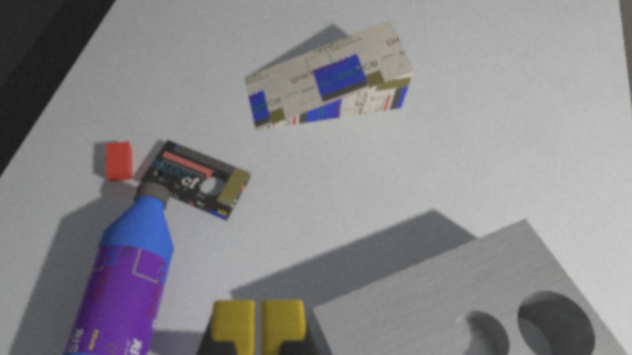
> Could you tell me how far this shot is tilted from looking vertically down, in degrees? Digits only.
30
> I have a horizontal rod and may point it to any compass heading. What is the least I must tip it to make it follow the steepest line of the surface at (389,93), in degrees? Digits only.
90
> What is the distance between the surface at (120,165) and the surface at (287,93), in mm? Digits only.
186
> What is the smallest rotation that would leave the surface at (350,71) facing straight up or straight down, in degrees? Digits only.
21
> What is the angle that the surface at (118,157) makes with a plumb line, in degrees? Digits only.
90
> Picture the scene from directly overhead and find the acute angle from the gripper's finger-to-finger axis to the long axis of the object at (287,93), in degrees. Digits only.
10
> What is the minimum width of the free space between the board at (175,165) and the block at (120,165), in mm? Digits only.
12
